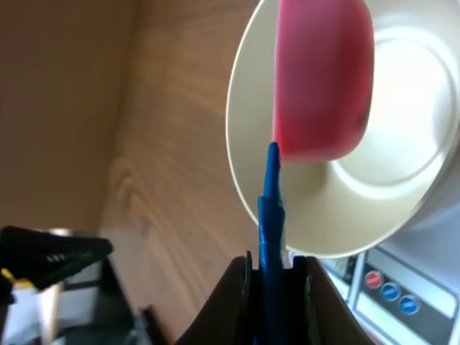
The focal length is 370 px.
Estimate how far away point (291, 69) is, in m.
0.128
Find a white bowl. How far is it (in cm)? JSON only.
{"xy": [353, 196], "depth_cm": 23.9}
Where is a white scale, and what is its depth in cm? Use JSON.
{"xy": [411, 284], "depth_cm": 22.4}
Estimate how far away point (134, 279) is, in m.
0.684
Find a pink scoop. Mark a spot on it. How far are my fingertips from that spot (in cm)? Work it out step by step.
Where the fingertips would meet: pixel (276, 275), depth: about 9.5 cm
Pink scoop: pixel (325, 42), depth: about 12.8 cm
Forward = object depth - fingertip depth = 12.8 - 9.5 = 3.3 cm
Right of the fingertips: about 1.7 cm
Down from the fingertips: about -6.9 cm
Total distance = sqrt(forward^2 + right^2 + down^2) = sqrt(3.3^2 + 1.7^2 + (-6.9)^2) = 7.8 cm
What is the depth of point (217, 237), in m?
0.455
